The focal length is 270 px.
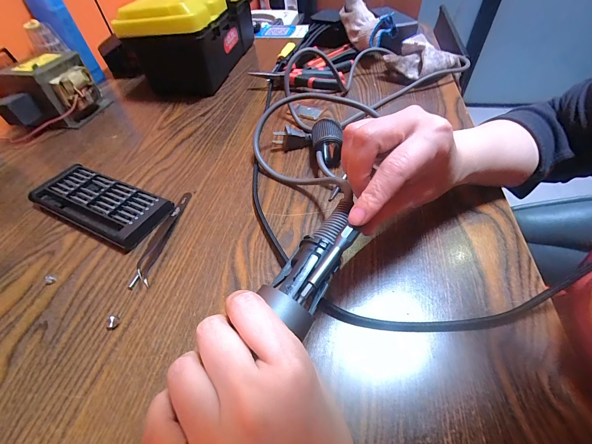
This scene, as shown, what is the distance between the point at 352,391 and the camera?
0.589 feet

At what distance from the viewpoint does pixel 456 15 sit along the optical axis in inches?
49.51

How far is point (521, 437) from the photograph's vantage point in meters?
0.161

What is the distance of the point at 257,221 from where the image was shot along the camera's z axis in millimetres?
282

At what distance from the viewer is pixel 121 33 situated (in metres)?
0.392

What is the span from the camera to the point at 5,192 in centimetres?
32.8

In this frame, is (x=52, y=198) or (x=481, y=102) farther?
(x=481, y=102)

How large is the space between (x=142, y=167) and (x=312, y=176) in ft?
0.720

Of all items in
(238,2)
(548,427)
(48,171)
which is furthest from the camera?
(238,2)

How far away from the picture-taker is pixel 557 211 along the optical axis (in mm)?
464

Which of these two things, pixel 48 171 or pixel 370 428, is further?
pixel 48 171

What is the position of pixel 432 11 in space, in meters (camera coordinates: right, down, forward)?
(0.561, -0.867, 1.124)

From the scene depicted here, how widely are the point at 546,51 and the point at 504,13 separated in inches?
14.30

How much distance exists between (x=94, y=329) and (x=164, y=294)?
5.6 cm

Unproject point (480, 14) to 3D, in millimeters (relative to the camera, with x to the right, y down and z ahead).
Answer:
(906, -1016, 1337)

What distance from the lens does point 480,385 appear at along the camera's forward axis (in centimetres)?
17.8

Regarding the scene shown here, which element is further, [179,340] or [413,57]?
[413,57]

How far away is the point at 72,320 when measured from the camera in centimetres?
22.0

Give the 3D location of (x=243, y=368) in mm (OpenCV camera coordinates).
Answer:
(-22, 61, 113)

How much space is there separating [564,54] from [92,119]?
219.9 cm

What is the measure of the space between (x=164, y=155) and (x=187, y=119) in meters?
0.090

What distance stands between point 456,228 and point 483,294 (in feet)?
0.221

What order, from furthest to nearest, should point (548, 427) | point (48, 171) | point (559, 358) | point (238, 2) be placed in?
point (238, 2) → point (48, 171) → point (559, 358) → point (548, 427)
